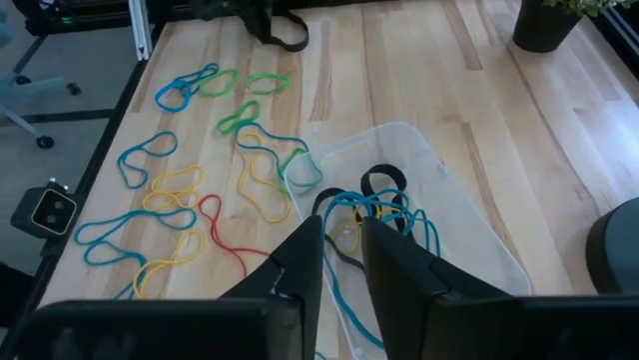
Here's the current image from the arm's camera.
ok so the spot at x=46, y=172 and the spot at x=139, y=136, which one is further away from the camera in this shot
The spot at x=46, y=172.
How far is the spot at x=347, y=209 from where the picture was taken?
36.1cm.
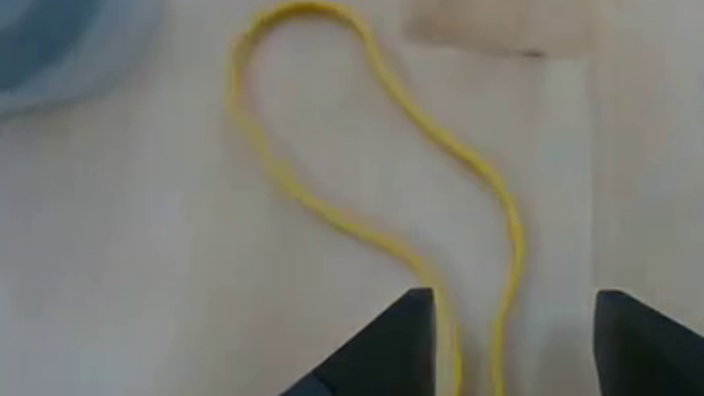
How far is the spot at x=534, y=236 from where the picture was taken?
13.0cm.
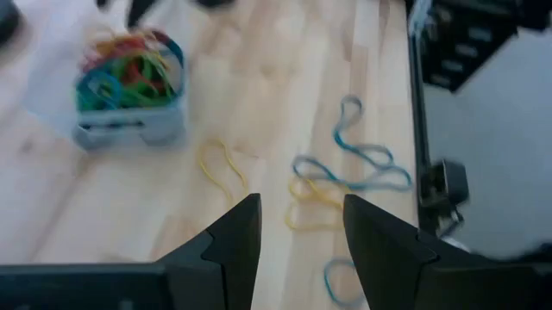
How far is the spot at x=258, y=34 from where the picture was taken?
43.9cm.
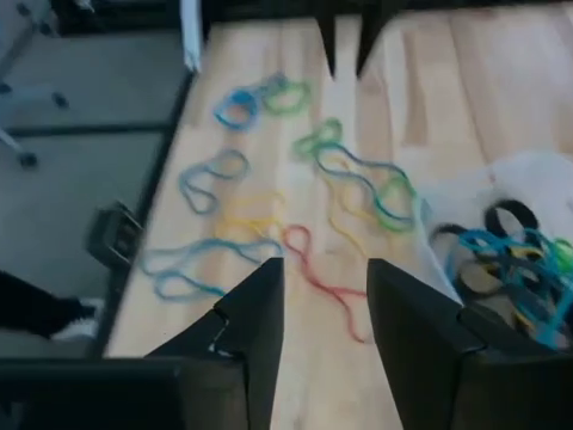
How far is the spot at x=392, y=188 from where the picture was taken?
42.0cm.
